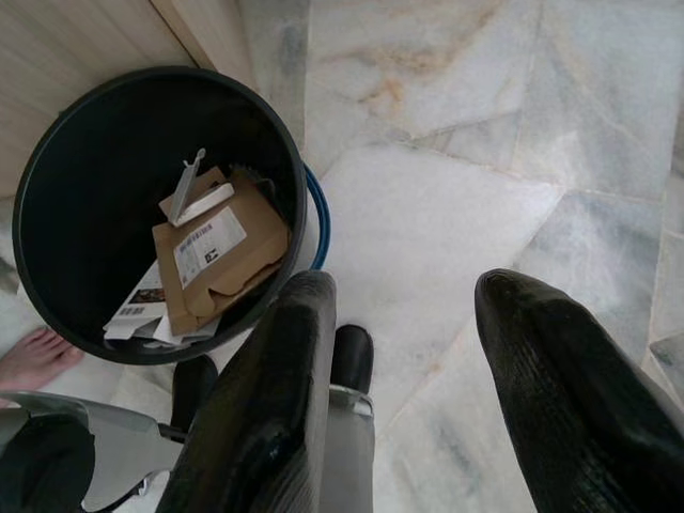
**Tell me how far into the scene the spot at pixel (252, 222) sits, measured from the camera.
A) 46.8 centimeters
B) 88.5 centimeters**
A)

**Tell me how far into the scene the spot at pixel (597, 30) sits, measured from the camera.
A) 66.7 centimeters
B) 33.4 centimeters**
A)

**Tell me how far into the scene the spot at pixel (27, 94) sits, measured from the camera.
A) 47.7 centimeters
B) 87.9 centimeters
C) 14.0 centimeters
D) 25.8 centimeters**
A)

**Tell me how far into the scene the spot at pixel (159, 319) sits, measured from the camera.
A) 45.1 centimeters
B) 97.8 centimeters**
A)

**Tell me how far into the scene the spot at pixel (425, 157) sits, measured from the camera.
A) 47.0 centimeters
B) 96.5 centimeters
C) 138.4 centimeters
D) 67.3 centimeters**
D)

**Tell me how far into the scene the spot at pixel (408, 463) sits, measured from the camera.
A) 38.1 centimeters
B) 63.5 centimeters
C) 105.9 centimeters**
B)

